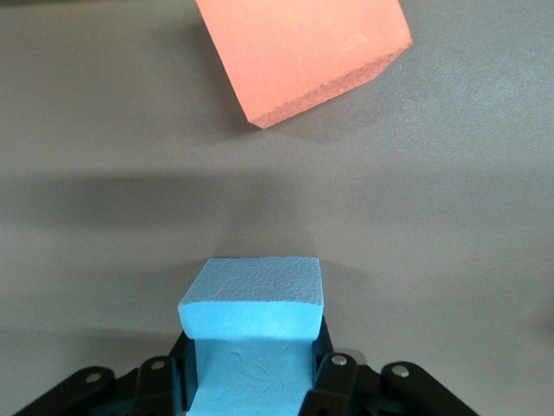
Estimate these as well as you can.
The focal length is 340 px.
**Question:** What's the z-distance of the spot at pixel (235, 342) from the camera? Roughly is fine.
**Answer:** 13 cm

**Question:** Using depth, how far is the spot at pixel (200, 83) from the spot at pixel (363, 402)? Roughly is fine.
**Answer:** 16 cm

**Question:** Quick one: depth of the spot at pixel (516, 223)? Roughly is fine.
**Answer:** 17 cm

